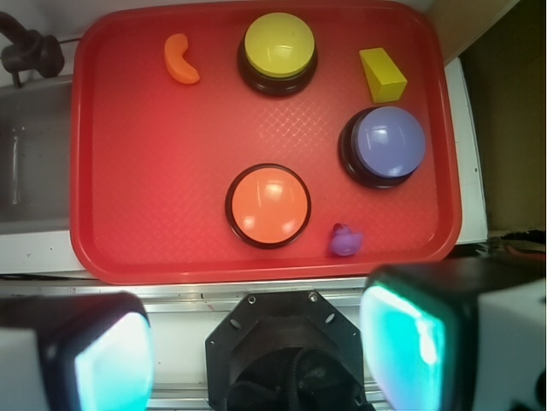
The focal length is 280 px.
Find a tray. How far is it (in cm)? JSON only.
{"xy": [162, 145], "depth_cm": 30.5}
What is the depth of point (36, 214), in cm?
30.9
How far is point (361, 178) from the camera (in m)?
0.291
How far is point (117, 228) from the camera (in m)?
0.299
